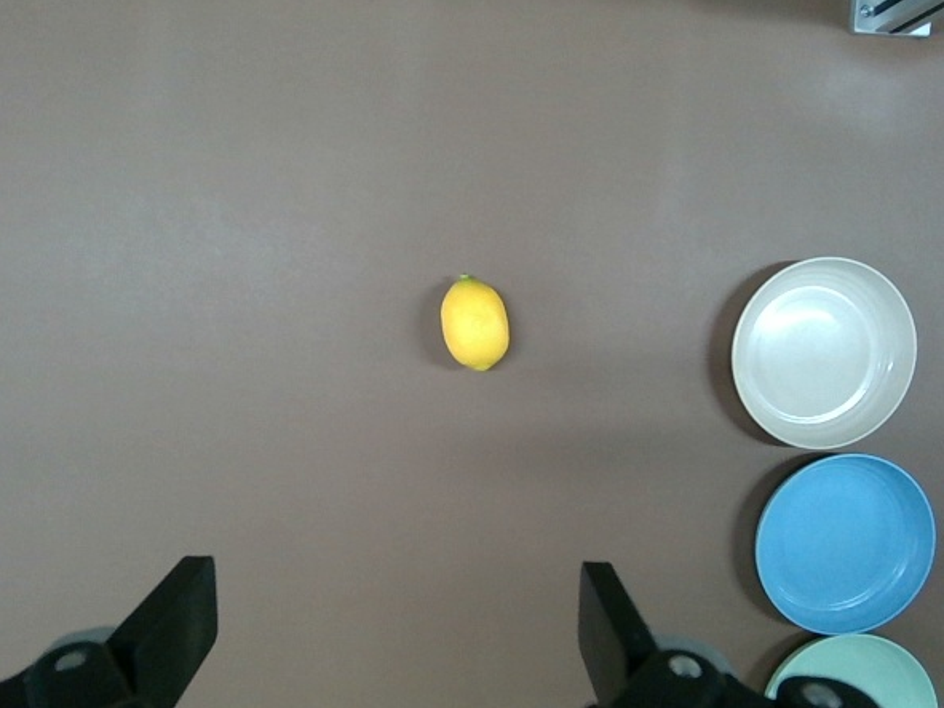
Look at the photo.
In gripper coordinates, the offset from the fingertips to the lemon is 4.2 centimeters to the right, 6.6 centimeters up and 41.5 centimeters forward.
